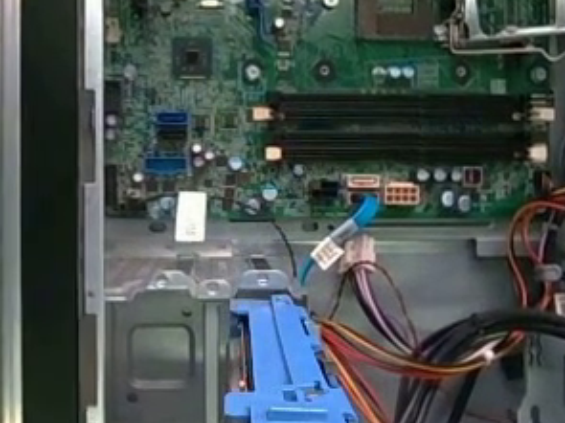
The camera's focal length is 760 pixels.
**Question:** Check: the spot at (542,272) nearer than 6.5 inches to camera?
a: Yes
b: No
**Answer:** b

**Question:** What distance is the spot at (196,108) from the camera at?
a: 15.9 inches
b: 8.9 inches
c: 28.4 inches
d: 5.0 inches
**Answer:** a

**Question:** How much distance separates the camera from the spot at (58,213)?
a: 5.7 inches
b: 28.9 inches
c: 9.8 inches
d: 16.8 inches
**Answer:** c

